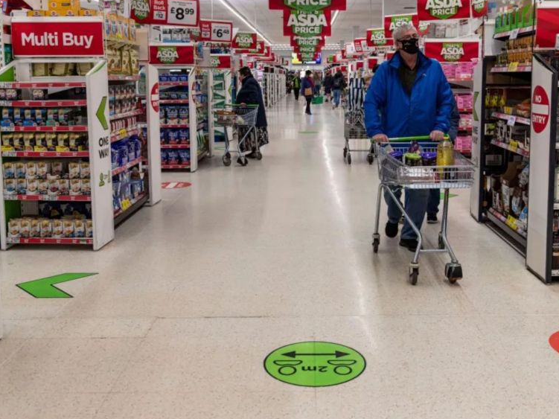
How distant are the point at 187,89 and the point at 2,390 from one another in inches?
309

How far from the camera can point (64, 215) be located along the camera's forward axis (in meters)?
6.02

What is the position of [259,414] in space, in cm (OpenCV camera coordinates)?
(-9, 88, 290)

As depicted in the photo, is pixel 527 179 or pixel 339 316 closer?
pixel 339 316

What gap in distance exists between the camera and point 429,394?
303cm

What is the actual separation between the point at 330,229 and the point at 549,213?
2.35m

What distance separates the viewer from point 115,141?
638cm

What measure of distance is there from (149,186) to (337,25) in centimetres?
3073

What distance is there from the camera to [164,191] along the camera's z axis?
8.81 metres

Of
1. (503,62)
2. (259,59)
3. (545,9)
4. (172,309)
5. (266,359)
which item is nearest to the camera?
(266,359)

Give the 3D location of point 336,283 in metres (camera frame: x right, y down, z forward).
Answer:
(0.40, 0.52, 4.73)

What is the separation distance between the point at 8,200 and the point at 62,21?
1593 mm

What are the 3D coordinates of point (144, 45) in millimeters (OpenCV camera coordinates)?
(-1477, -1797, 7403)

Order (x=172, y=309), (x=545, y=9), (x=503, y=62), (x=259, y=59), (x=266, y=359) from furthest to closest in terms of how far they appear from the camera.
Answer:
(x=259, y=59) > (x=503, y=62) > (x=545, y=9) > (x=172, y=309) > (x=266, y=359)

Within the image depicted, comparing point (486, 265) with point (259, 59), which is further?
point (259, 59)

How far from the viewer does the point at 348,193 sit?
836 centimetres

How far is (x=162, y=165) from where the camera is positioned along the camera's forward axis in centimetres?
1073

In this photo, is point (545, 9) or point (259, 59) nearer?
point (545, 9)

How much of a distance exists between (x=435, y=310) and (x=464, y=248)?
1658mm

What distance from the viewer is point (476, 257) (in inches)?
211

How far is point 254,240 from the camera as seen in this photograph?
604cm

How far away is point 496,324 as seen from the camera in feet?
12.7

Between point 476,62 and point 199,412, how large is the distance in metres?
8.58
